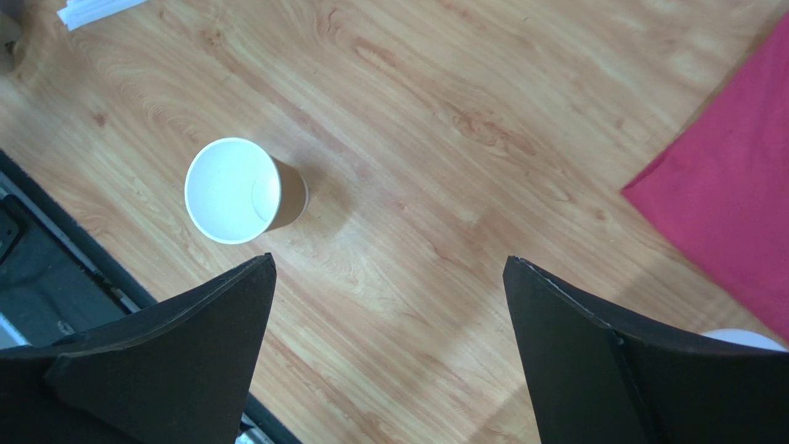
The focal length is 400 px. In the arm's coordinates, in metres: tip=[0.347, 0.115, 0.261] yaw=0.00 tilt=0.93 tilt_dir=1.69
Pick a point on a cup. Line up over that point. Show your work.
Cup: pixel (243, 189)
Going straight down, the gripper lands at: (428, 247)
Error right in the picture ≈ -0.181 m
Error up in the picture ≈ 0.057 m
Picture right, in the arm's axes = (cos(yaw), sin(yaw)) = (cos(0.00), sin(0.00)) = (1.000, 0.000)
Picture up, in the arm's axes = (-sin(yaw), cos(yaw)) = (0.000, 1.000)
Move = error right · picture right + error up · picture up = -0.181 · (1.000, 0.000) + 0.057 · (0.000, 1.000) = (-0.181, 0.057) m
Target = tip + move = (0.347, 0.115) + (-0.181, 0.057) = (0.166, 0.172) m
Length of the move = √((-0.181)² + 0.057²) = 0.190 m
Lined up already (within 0.02 m)? 0.190 ≥ 0.02, so no
